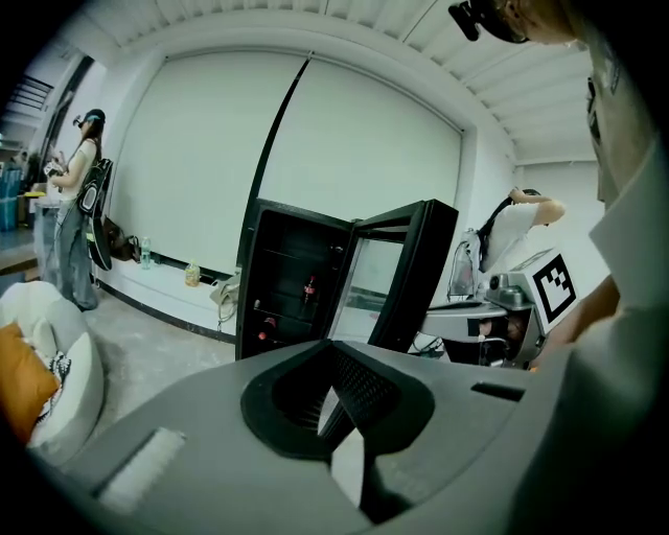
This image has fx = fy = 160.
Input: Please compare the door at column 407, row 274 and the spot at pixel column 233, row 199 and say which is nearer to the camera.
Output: door at column 407, row 274
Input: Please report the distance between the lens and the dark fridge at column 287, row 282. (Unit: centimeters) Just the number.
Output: 82.8
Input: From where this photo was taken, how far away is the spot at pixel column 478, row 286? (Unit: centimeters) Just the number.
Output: 70.5
